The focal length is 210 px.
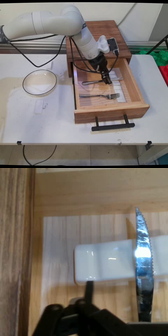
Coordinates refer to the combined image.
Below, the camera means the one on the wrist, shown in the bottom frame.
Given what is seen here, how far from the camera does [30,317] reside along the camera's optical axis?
9.36 inches

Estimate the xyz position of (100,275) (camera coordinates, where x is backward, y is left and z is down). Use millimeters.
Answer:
(-216, -16, 24)

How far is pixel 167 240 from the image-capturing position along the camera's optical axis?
21.6cm

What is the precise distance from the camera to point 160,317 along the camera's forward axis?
219 millimetres

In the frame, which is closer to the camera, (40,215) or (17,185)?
(17,185)

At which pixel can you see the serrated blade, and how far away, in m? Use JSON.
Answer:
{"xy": [143, 256], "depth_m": 0.211}

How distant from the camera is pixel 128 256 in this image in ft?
0.71

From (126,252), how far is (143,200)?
0.06 metres

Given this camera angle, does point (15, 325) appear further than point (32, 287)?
No

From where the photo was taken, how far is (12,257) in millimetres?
136

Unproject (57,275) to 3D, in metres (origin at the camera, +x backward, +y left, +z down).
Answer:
(-0.243, 0.030, 0.027)

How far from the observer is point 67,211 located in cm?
24.1

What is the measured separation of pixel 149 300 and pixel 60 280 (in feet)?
0.33

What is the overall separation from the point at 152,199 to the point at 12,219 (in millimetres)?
138

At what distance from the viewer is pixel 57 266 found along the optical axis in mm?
245

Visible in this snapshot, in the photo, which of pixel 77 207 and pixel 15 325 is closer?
pixel 15 325

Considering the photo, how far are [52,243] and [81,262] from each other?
0.05 meters

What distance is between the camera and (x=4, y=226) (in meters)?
0.14
